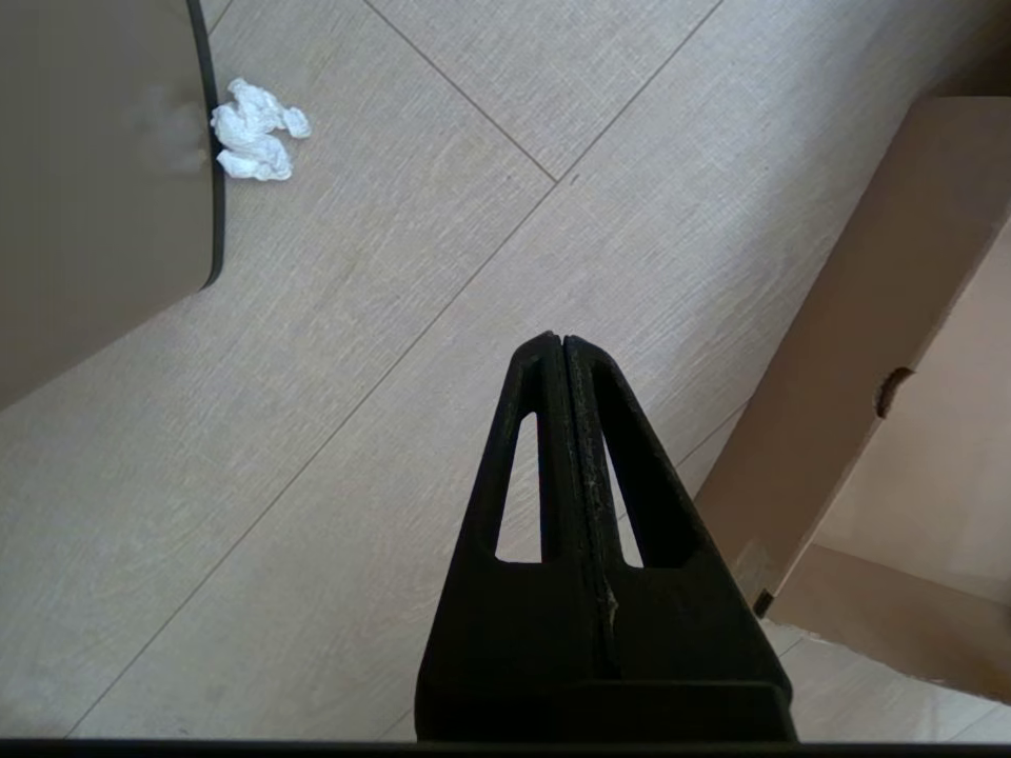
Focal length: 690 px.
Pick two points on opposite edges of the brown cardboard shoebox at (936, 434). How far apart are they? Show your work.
Physical size ≈ 35.2 cm
Edges: (936, 99), (936, 680)
Size in the image = 680 − 99 = 581 px
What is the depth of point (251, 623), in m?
0.547
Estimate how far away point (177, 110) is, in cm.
36.1
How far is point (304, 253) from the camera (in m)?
0.446
